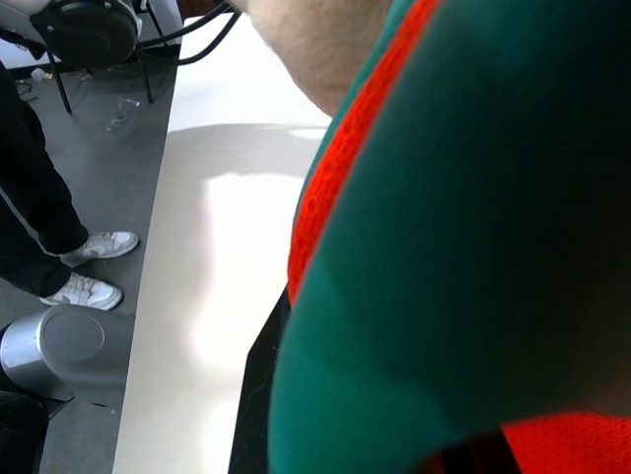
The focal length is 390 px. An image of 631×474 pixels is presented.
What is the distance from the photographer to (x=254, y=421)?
0.07 metres

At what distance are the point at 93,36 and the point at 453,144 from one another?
326 mm

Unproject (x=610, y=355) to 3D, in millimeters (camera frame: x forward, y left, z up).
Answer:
(61, -47, -19)

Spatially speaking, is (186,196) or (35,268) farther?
(35,268)

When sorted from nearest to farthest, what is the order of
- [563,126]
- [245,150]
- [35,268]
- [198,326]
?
[563,126]
[198,326]
[245,150]
[35,268]

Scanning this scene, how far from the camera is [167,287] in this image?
29.6cm

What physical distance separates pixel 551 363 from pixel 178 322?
0.25 meters

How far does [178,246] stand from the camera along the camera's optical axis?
316 millimetres

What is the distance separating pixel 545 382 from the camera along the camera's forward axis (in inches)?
2.47

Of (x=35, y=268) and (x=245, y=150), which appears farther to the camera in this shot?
(x=35, y=268)

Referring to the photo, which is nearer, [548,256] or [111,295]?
[548,256]

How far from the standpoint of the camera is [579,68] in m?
0.05

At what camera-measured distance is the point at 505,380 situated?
61 millimetres

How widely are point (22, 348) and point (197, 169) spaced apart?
0.21 meters

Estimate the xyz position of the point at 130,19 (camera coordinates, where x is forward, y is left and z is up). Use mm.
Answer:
(291, 136, 165)

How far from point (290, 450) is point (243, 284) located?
23.0cm

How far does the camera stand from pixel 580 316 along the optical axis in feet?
0.19

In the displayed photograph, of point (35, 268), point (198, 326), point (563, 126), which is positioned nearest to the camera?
point (563, 126)

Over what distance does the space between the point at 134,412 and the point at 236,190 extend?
19.0 centimetres

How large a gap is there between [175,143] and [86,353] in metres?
0.22

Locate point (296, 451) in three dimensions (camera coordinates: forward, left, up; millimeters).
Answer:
(61, 2, -34)

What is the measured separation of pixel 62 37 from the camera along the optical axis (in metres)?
0.28

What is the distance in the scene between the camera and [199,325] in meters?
0.27
